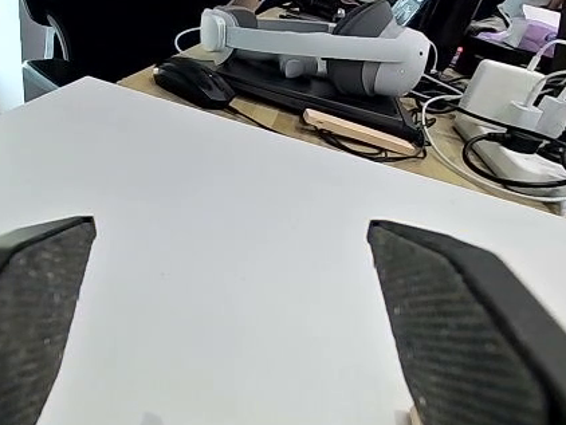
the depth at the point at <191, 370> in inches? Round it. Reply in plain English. About 7 inches.
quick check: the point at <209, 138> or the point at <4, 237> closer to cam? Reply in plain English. Looks like the point at <4, 237>.
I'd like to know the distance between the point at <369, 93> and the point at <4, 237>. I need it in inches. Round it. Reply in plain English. Best guess: 21 inches.
